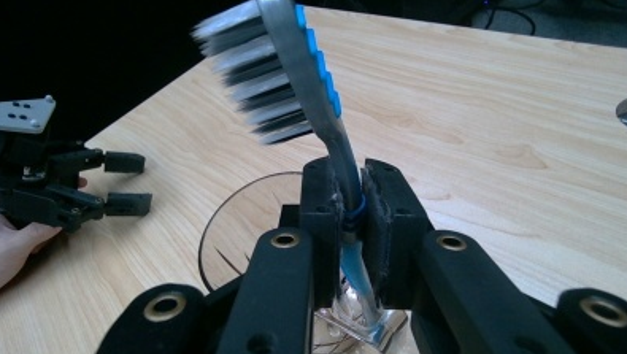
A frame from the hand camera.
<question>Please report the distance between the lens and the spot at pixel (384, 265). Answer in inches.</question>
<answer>3.2 inches.</answer>
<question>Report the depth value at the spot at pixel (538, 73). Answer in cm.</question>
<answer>33.1 centimetres.</answer>
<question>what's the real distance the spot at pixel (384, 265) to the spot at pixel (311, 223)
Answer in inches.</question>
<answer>0.8 inches.</answer>
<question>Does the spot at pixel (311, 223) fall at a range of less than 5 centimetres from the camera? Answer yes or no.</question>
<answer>No.</answer>
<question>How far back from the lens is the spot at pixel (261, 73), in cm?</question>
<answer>7.6 centimetres.</answer>
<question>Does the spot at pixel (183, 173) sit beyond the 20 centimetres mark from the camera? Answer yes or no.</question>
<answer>Yes.</answer>
